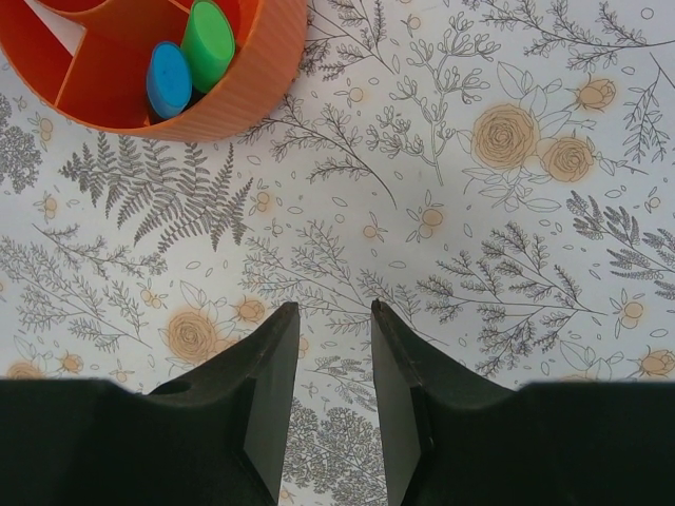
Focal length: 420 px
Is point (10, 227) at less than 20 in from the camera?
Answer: yes
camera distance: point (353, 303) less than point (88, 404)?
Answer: no
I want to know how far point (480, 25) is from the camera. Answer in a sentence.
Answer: Point (480, 25) sits about 9.8 in away.
